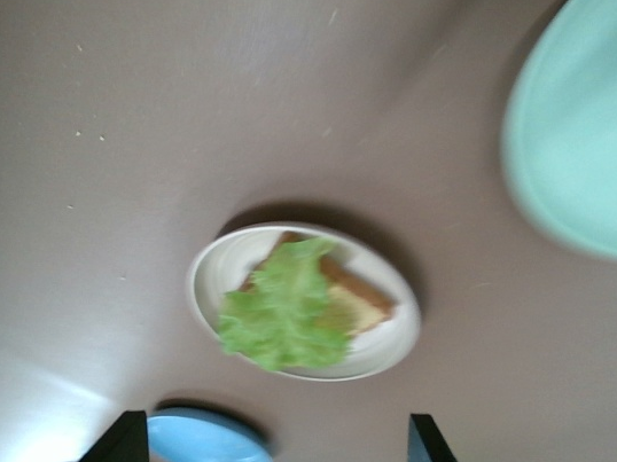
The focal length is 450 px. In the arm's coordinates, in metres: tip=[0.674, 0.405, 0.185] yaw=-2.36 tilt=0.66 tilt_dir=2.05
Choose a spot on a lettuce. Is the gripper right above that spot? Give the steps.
Lettuce: at (282, 323)
Spot straight below the gripper: (354, 165)
Error right in the image ≈ -0.045 m
Error up in the image ≈ -0.128 m
Image right, in the arm's axes = (cos(yaw), sin(yaw)) = (cos(-2.36), sin(-2.36)) = (-0.710, -0.704)
Image up, in the arm's axes = (-sin(yaw), cos(yaw)) = (0.704, -0.710)
Move = error right × image right + error up × image up = -0.045 × (-0.710, -0.704) + (-0.128) × (0.704, -0.710) = (-0.058, 0.123) m
New position = tip + move = (0.674, 0.405) + (-0.058, 0.123) = (0.616, 0.528) m
Distance to move = √((-0.058)² + 0.123²) = 0.136 m
Lined up (within 0.02 m)? 0.136 ≥ 0.02, so no
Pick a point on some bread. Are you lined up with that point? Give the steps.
Bread: at (369, 306)
Spot straight below the gripper: (354, 165)
Error right in the image ≈ 0.022 m
Error up in the image ≈ -0.117 m
Image right, in the arm's axes = (cos(yaw), sin(yaw)) = (cos(-2.36), sin(-2.36)) = (-0.710, -0.704)
Image up, in the arm's axes = (-sin(yaw), cos(yaw)) = (0.704, -0.710)
Move = error right × image right + error up × image up = 0.022 × (-0.710, -0.704) + (-0.117) × (0.704, -0.710) = (-0.098, 0.068) m
New position = tip + move = (0.674, 0.405) + (-0.098, 0.068) = (0.576, 0.473) m
Distance to move = √((-0.098)² + 0.068²) = 0.119 m
Lined up (within 0.02 m)? 0.119 ≥ 0.02, so no
